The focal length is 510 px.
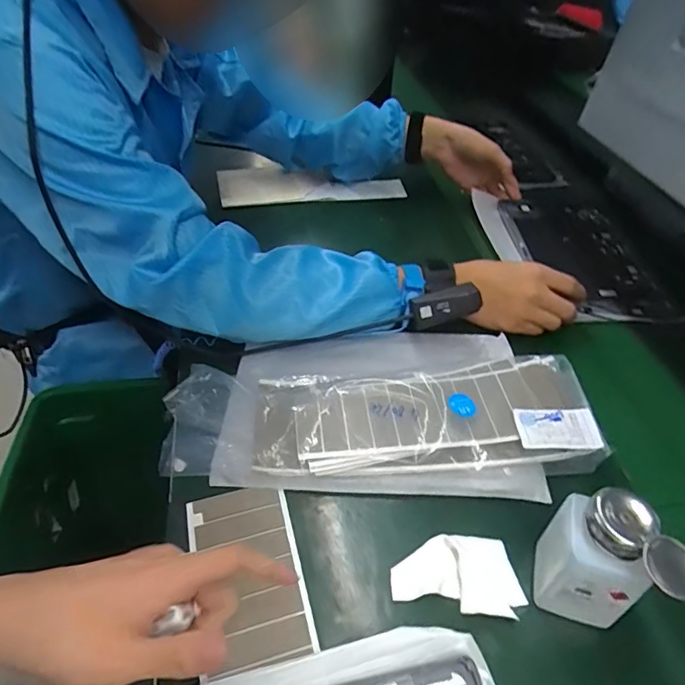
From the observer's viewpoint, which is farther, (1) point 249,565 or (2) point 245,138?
(2) point 245,138

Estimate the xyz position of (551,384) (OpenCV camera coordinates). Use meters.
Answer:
(0.197, 0.040, 0.480)

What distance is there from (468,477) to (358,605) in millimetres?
135

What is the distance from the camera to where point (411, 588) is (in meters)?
0.373

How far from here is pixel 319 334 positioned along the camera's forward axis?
522 mm

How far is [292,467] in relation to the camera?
426mm

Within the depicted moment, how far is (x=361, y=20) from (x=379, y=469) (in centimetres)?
149.3

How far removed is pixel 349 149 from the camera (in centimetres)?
74.9

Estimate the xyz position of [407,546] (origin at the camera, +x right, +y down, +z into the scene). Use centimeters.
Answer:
(5.1, 15.9, 39.7)

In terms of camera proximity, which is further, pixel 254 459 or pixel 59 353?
pixel 59 353

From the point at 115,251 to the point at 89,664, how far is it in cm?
34.9

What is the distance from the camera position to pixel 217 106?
0.695m

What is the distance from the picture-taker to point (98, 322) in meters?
0.684

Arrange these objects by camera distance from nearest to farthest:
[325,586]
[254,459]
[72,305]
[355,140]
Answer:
[325,586] < [254,459] < [72,305] < [355,140]

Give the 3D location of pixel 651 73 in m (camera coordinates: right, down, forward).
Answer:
(0.418, -0.364, 0.688)

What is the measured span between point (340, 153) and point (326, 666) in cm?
65.0

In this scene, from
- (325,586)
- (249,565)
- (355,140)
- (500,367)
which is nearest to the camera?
(249,565)

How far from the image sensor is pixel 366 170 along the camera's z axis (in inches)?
30.71

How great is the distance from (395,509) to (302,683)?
143mm

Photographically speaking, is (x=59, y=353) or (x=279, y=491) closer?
(x=279, y=491)

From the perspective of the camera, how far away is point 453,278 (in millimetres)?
553

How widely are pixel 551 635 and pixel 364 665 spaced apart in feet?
0.434

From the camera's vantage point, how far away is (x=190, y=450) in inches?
17.57
